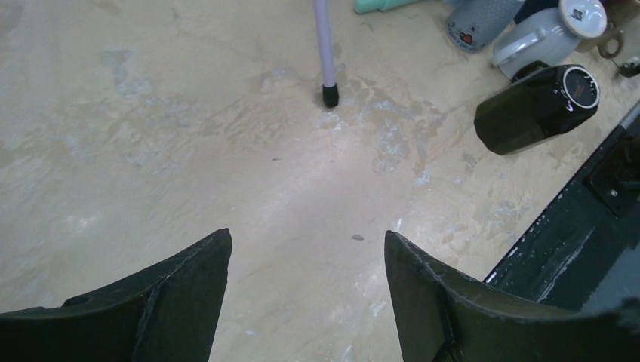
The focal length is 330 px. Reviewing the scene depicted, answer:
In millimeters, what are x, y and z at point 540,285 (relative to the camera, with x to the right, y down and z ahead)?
(268, 126, 399)

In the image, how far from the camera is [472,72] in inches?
17.44

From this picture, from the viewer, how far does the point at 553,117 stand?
0.34 m

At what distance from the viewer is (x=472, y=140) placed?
42.1 centimetres

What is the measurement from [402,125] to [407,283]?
320mm

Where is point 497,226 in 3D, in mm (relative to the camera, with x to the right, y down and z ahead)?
(218, 54, 407)

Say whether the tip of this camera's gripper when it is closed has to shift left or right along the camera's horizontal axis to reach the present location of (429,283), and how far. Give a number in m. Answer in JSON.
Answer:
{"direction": "right", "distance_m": 0.036}

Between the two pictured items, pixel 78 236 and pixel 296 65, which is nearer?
pixel 78 236

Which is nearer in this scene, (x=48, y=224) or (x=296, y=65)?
(x=48, y=224)

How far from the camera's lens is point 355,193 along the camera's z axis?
37.1 centimetres

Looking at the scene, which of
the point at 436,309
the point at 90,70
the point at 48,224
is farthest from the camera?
the point at 90,70

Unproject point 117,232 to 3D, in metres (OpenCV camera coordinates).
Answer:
(-0.199, 0.047, 0.308)

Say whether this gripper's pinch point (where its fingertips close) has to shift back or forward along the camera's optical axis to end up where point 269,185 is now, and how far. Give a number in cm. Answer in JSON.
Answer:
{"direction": "forward", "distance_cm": 20.2}

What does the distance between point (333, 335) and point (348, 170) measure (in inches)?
7.00

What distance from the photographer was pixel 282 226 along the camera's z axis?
13.60 inches

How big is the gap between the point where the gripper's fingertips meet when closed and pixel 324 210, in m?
0.21

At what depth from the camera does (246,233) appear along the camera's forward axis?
336mm

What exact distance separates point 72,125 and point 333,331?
0.33 m

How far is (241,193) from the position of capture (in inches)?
13.47

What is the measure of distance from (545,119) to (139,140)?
1.402ft

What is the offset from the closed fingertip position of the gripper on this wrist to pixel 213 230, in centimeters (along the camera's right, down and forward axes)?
(-10.5, 2.3, 18.1)

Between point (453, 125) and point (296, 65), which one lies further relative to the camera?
point (453, 125)

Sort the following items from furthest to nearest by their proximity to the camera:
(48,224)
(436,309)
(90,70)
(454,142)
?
1. (454,142)
2. (90,70)
3. (48,224)
4. (436,309)

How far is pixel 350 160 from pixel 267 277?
159 millimetres

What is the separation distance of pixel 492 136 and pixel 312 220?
25.3cm

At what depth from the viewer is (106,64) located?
0.34 metres

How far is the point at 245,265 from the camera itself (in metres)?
0.33
